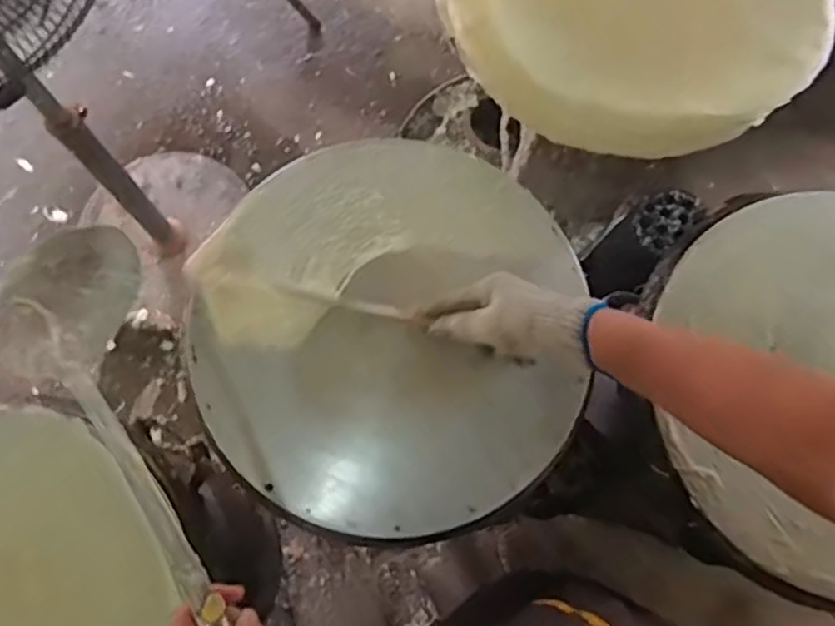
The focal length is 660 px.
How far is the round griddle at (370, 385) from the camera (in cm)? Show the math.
Edges: (188, 380), (592, 380)
True size ≈ 39.3 cm
Apparent size = 592 - 188 = 404 px
Distance = focal length × true size / apparent size = 660 × 39.3 / 404 = 64.2 cm
